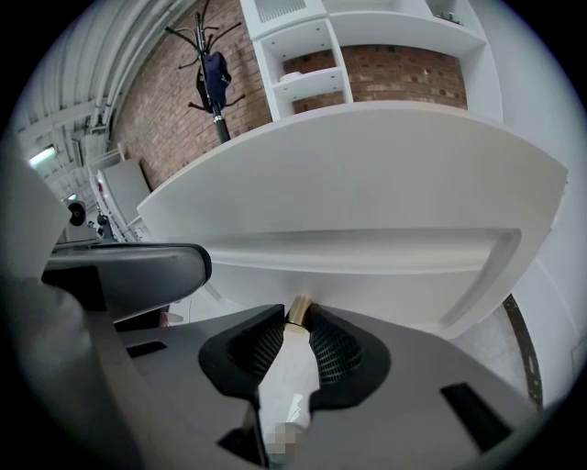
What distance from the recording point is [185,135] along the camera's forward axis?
84.8 centimetres

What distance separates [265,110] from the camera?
65.5cm

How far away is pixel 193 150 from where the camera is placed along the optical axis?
0.920 m

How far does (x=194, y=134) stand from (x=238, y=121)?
1.551 feet

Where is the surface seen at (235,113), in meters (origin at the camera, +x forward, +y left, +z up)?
(0.690, 0.398, 0.806)

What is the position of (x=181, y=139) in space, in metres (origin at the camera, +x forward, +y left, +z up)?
(0.875, 1.028, 0.869)

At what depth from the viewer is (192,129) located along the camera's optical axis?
0.811 meters

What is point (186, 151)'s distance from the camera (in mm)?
938

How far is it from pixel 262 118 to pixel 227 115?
27.6cm

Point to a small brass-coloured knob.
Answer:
(300,308)

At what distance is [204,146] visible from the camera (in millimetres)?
883

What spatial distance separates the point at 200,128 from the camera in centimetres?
79.8

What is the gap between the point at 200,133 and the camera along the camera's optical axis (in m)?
0.821
